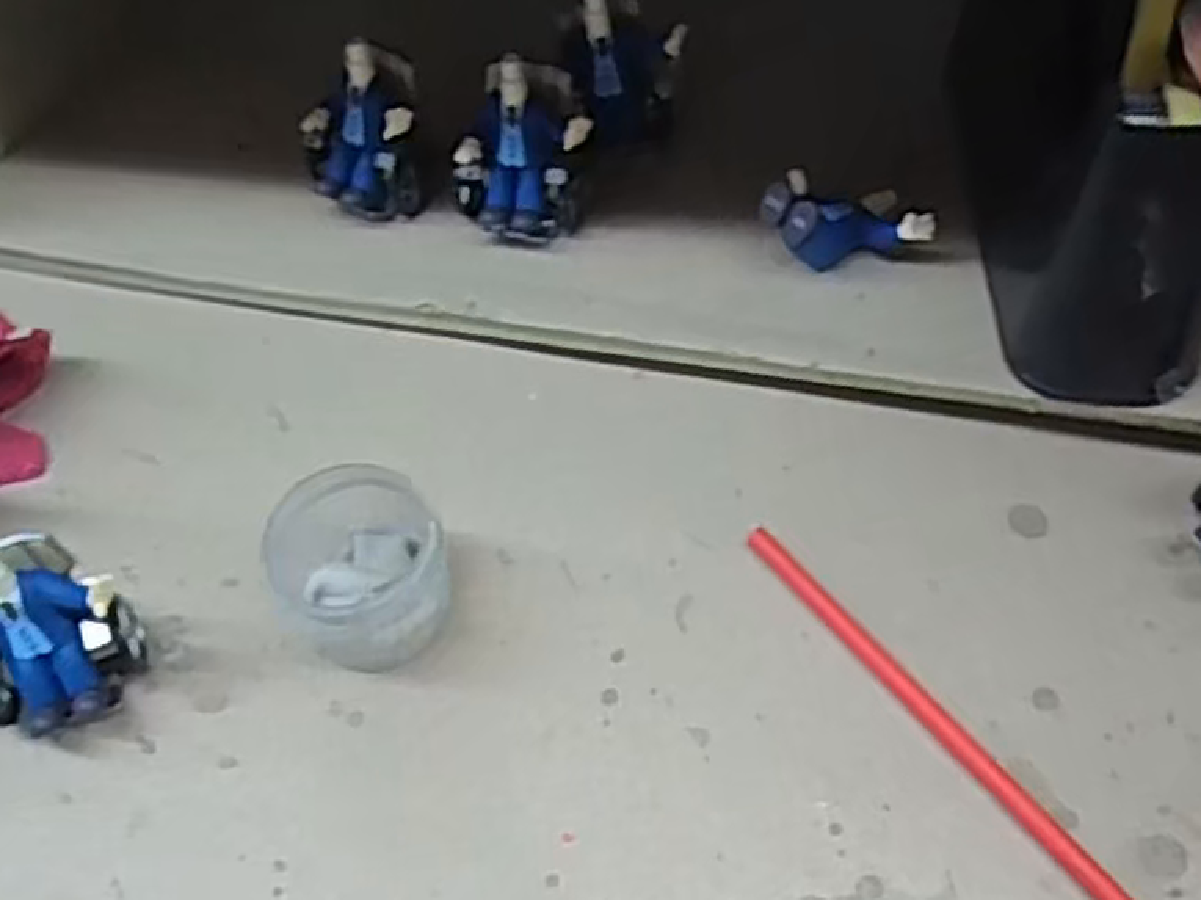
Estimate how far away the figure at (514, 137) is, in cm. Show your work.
Edge pixels: (515, 53), (516, 240)
Physical span ≈ 6.9 cm
Span in pixels = √((516 − 515)² + (240 − 53)²) = 187 px
Focal length ≈ 1180 px
Depth = focal length × physical span / span in pixels = 1180 × 6.9 / 187 = 43.5 cm
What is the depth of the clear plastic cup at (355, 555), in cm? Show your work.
Edge pixels: (358, 462), (359, 670)
Physical span ≈ 6.7 cm
Span in pixels = √((359 − 358)² + (670 − 462)²) = 208 px
Depth = focal length × physical span / span in pixels = 1180 × 6.7 / 208 = 38.0 cm
